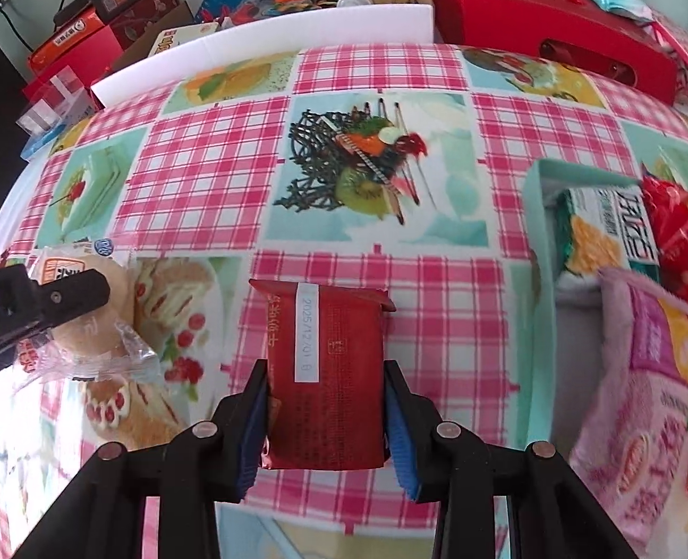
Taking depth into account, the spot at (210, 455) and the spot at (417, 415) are 5.8 centimeters apart.
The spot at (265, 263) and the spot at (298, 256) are 1.7 centimeters apart.
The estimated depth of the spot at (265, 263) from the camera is 16.0 centimeters.
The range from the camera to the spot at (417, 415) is 8.7 centimeters.
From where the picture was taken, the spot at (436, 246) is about 15.3 centimeters away.
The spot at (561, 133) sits 16.5 centimeters from the camera.
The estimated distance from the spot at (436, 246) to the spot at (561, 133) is 12.8 centimeters.
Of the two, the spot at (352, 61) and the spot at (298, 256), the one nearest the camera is the spot at (298, 256).
